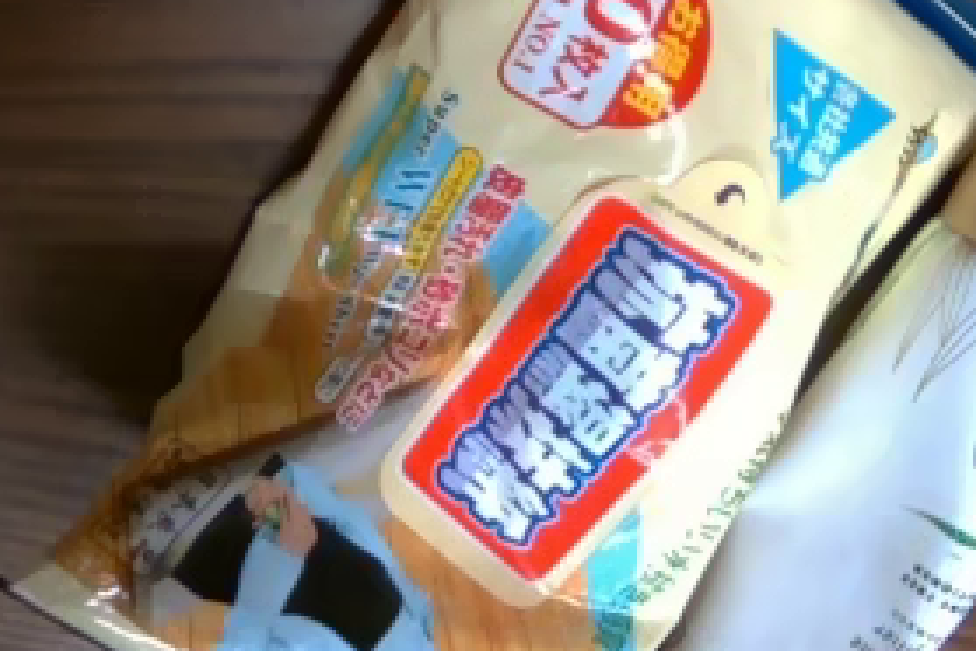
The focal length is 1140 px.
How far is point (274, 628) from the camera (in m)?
0.223
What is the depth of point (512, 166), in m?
0.213
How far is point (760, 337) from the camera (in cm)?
22.1
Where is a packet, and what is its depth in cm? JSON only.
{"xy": [676, 85], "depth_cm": 20.4}
